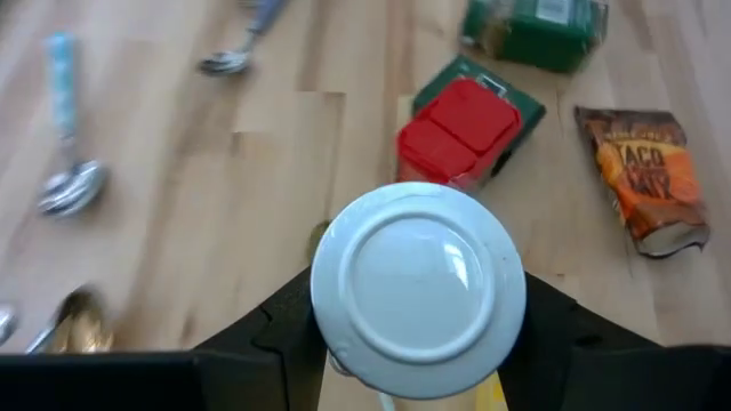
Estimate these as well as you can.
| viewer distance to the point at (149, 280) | 257 millimeters |
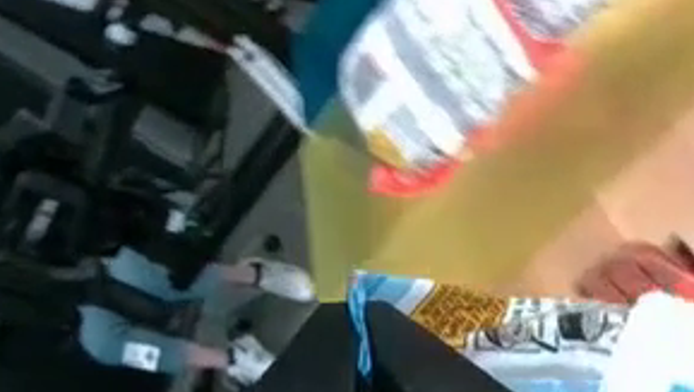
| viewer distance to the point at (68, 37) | 3724 millimeters |
